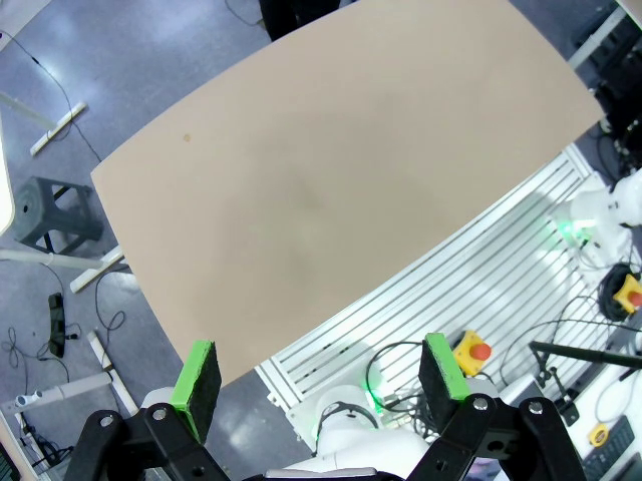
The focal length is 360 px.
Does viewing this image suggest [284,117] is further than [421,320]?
No

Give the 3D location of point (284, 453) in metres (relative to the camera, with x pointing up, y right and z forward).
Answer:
(-0.972, -0.167, 1.531)

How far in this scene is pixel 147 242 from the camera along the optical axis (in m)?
0.731

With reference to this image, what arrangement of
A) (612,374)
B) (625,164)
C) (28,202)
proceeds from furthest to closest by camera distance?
(625,164) > (28,202) > (612,374)

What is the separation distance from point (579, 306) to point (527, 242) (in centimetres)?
24.2

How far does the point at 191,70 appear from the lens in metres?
1.754

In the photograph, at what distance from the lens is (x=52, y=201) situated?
1.361 meters

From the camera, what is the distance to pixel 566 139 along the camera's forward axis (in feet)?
2.319

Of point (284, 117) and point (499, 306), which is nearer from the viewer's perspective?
point (284, 117)

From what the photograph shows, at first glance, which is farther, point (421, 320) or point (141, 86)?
point (141, 86)

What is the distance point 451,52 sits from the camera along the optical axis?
2.445 feet

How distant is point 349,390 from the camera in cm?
76.6

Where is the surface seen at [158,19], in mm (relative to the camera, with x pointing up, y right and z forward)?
(1439, -1013, 1824)

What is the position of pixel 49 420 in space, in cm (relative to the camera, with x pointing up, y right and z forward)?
(-103.1, -161.2, 156.6)

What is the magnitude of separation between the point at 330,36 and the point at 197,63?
51.87 inches

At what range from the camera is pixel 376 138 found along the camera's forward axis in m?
0.728

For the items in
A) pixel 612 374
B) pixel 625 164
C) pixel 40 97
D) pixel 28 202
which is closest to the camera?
pixel 612 374

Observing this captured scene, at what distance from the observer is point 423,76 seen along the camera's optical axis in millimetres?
740

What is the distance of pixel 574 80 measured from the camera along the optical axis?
72.5cm

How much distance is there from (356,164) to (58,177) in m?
1.926

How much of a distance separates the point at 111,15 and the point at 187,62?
0.923 meters

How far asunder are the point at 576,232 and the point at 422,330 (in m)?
0.487

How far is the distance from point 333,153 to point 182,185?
33.0 cm
